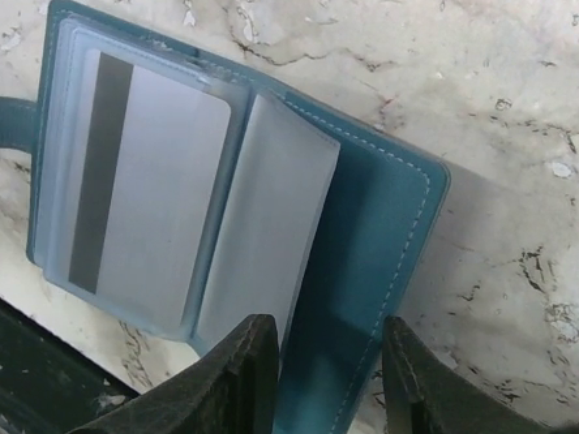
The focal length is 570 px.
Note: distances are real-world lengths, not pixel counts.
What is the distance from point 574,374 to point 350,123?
95mm

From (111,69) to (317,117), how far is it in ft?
0.22

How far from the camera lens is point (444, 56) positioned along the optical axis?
0.508 feet

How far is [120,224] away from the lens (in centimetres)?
19.2

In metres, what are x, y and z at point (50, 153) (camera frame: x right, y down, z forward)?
(-0.079, -0.021, 0.200)

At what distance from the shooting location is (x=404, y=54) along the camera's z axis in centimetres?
16.0

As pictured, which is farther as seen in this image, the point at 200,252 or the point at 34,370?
the point at 34,370

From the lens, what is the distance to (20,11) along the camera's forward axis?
0.754 feet

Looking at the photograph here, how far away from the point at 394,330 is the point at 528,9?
8.9 centimetres

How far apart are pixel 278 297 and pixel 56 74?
101 mm

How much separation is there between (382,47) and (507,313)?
85 mm

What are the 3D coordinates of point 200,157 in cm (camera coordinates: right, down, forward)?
(-2.5, -1.7, 16.9)

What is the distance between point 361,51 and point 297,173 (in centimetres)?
4.4

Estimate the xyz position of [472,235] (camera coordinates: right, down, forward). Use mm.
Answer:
(53, 5, 159)

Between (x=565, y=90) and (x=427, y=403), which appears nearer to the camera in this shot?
(x=427, y=403)

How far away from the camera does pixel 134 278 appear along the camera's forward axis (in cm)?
19.4

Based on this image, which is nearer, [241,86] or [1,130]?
[241,86]

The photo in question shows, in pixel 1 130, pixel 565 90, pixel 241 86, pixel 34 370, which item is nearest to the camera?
pixel 565 90

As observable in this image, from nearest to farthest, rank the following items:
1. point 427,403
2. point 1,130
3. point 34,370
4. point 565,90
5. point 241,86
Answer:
1. point 427,403
2. point 565,90
3. point 241,86
4. point 1,130
5. point 34,370

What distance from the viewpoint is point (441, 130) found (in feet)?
0.52

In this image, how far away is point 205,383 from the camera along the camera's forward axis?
0.10m

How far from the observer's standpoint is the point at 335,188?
15.2cm

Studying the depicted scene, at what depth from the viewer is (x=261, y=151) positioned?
15.7cm
